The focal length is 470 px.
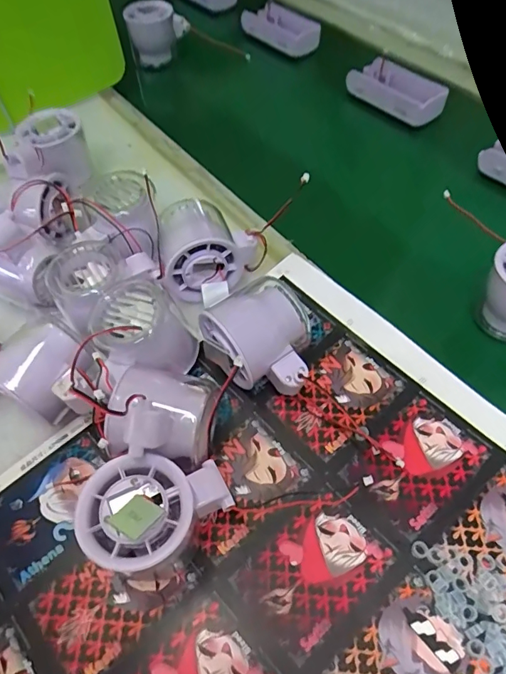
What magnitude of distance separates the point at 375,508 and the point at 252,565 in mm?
82

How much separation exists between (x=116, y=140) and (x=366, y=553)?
0.502m

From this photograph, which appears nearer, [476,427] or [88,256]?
[476,427]

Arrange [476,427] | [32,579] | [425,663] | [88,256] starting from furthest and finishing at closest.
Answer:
[88,256], [476,427], [32,579], [425,663]

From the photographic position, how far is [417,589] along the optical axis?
251 mm

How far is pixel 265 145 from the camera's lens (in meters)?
0.811

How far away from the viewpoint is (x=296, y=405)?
1.053 ft

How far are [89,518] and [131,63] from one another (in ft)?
2.131

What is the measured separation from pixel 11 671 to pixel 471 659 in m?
0.240

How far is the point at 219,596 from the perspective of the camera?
0.827 feet

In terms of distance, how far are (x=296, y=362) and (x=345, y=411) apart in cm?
5.1

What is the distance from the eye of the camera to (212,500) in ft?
0.825

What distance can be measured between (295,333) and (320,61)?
51.2 cm

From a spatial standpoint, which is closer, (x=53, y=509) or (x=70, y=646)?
(x=70, y=646)

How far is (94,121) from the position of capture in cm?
51.0

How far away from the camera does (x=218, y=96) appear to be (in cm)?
78.5

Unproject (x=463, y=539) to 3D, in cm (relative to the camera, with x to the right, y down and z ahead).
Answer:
(12.1, 11.7, 26.6)

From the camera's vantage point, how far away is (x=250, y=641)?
9.41 inches

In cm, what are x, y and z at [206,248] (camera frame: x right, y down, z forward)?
(-3.3, -6.2, 34.5)

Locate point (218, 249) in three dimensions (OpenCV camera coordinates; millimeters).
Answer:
(-25, -63, 351)

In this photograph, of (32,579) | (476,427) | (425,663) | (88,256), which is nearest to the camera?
(425,663)

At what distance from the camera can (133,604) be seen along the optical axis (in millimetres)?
252
